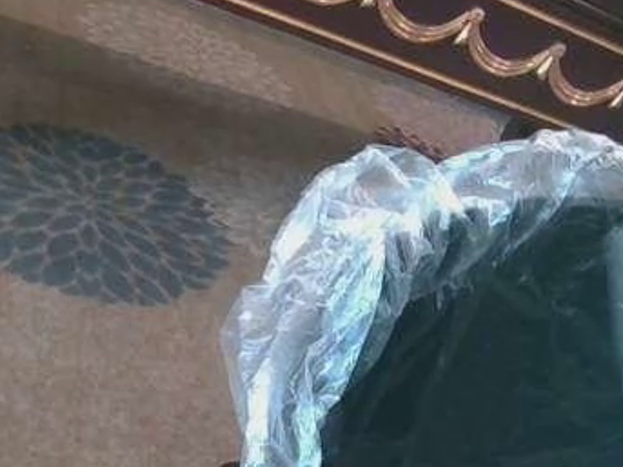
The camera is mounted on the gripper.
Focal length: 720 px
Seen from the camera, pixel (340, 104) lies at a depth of 164.7 centimeters.
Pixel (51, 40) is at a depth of 123.7 centimeters.
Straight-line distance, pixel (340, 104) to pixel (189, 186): 69.4 centimeters.
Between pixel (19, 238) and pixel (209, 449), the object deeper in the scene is pixel (19, 238).
